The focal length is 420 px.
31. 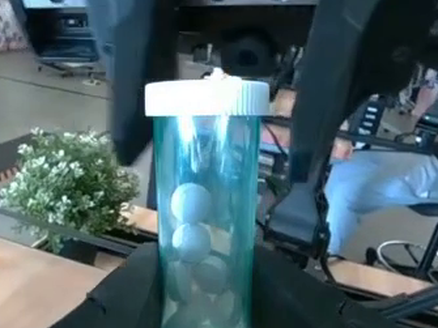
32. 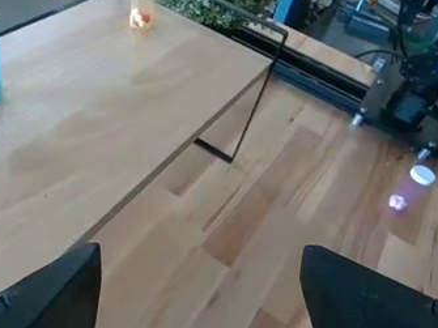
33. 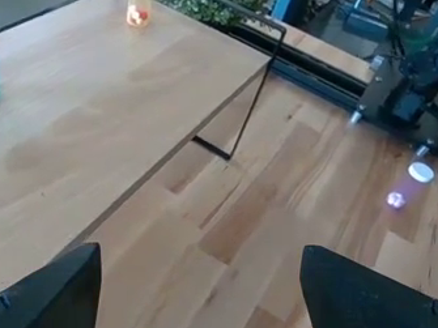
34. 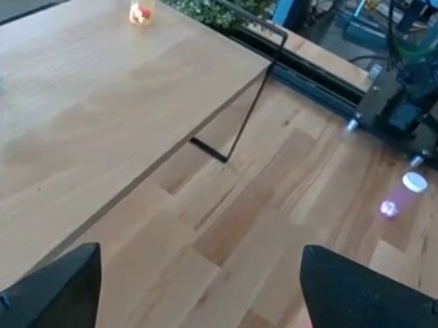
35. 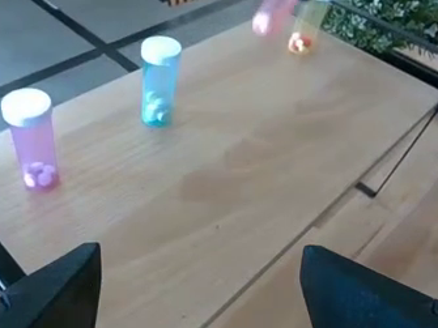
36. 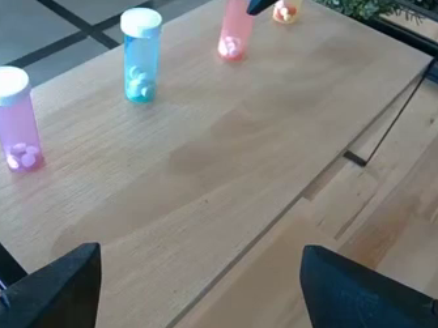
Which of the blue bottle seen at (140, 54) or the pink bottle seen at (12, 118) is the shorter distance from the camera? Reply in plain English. Depth-wise, of the blue bottle seen at (140, 54) and the pink bottle seen at (12, 118), the nearer is the pink bottle.
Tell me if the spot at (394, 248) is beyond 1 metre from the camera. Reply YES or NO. NO
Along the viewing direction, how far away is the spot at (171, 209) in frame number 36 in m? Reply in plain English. Measured from the camera, the spot at (171, 209) in frame number 36 is 0.25 metres away.
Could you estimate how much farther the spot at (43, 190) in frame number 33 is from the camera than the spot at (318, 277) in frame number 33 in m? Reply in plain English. The additional distance from the camera to the spot at (43, 190) in frame number 33, beyond the spot at (318, 277) in frame number 33, is 0.16 metres.
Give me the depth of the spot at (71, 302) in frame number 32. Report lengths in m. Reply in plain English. The distance between the lens and the spot at (71, 302) in frame number 32 is 0.08 metres.
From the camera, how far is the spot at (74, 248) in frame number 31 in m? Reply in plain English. The distance between the lens and the spot at (74, 248) in frame number 31 is 0.52 metres.
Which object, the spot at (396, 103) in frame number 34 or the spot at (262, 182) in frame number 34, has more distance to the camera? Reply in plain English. Between the spot at (262, 182) in frame number 34 and the spot at (396, 103) in frame number 34, the one that lies farther from the camera is the spot at (396, 103) in frame number 34.
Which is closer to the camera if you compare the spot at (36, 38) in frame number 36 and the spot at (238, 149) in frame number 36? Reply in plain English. Comparing how far the spot at (36, 38) in frame number 36 and the spot at (238, 149) in frame number 36 are from the camera, the nearer is the spot at (238, 149) in frame number 36.
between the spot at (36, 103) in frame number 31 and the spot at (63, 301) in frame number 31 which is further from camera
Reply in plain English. When the spot at (36, 103) in frame number 31 and the spot at (63, 301) in frame number 31 are compared by camera distance, the farther is the spot at (36, 103) in frame number 31.
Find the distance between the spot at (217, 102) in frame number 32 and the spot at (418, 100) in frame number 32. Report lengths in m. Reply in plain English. The Euclidean distance from the spot at (217, 102) in frame number 32 to the spot at (418, 100) in frame number 32 measures 0.39 metres.
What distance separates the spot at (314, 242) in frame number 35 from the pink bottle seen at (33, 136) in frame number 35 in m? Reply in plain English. The distance from the spot at (314, 242) in frame number 35 to the pink bottle seen at (33, 136) in frame number 35 is 0.32 metres.
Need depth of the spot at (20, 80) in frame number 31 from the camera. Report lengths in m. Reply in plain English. The distance between the lens and the spot at (20, 80) in frame number 31 is 5.28 metres.
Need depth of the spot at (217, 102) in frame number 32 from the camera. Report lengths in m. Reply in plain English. The spot at (217, 102) in frame number 32 has a depth from the camera of 0.37 metres.
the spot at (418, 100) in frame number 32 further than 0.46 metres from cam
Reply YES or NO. YES
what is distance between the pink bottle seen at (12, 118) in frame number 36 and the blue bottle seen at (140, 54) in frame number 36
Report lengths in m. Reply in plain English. The direct distance between the pink bottle seen at (12, 118) in frame number 36 and the blue bottle seen at (140, 54) in frame number 36 works out to 0.10 metres.
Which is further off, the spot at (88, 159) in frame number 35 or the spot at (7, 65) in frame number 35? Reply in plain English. Between the spot at (88, 159) in frame number 35 and the spot at (7, 65) in frame number 35, the object deeper in the scene is the spot at (7, 65) in frame number 35.
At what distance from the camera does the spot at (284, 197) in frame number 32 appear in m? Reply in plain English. The distance between the camera and the spot at (284, 197) in frame number 32 comes out to 0.52 metres.
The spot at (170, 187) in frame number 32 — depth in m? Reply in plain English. The spot at (170, 187) in frame number 32 is at a depth of 0.49 metres.
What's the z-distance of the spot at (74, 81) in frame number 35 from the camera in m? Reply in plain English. Relative to the camera, the spot at (74, 81) in frame number 35 sits at a depth of 1.99 metres.
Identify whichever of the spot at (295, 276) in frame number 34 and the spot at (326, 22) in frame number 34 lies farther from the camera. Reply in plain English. Ranking the spot at (295, 276) in frame number 34 and the spot at (326, 22) in frame number 34 by depth, the farther comes out as the spot at (326, 22) in frame number 34.
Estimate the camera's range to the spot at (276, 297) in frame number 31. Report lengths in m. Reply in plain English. The z-distance from the camera to the spot at (276, 297) in frame number 31 is 0.08 metres.
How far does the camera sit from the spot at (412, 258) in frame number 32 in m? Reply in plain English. The distance from the camera to the spot at (412, 258) in frame number 32 is 0.51 metres.
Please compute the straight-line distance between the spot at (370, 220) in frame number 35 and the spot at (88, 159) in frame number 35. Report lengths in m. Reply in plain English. The distance separating the spot at (370, 220) in frame number 35 and the spot at (88, 159) in frame number 35 is roughly 0.34 metres.
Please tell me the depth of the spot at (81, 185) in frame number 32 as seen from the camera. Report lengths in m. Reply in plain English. The z-distance from the camera to the spot at (81, 185) in frame number 32 is 0.27 metres.
